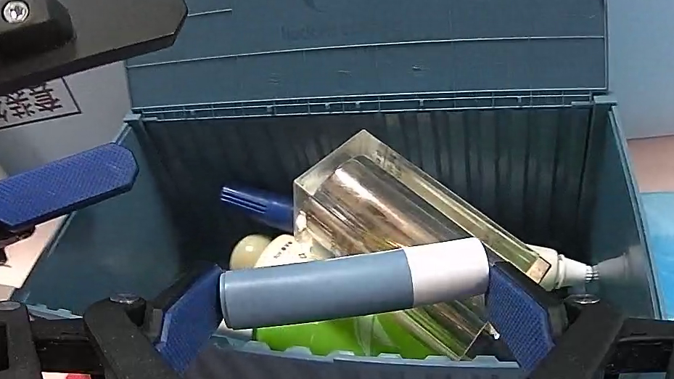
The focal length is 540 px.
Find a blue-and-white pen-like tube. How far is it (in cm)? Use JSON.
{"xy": [349, 284], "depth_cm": 11.8}
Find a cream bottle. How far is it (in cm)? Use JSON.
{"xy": [255, 250], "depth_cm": 23.2}
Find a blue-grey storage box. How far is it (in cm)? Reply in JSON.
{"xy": [626, 183], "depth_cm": 15.9}
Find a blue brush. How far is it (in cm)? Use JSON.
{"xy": [255, 204], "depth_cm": 23.9}
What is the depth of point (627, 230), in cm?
15.6
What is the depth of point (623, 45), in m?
0.250
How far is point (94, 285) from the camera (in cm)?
20.3
